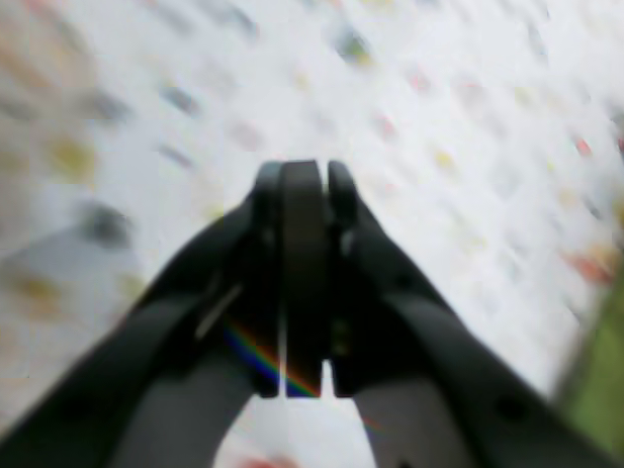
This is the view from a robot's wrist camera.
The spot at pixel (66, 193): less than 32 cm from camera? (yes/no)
Yes

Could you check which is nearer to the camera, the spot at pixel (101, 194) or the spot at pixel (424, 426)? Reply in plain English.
Comparing the spot at pixel (101, 194) and the spot at pixel (424, 426), the smaller distance from the camera belongs to the spot at pixel (424, 426).

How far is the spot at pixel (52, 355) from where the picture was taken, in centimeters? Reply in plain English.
The depth of the spot at pixel (52, 355) is 17.2 cm.

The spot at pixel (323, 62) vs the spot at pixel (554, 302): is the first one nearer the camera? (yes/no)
Yes

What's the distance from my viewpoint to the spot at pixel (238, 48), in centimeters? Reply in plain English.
Relative to the camera, the spot at pixel (238, 48) sits at a depth of 19.9 cm.

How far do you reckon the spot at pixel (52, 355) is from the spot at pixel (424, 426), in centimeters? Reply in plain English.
Straight-line distance, the spot at pixel (52, 355) to the spot at pixel (424, 426): 14.0 cm.

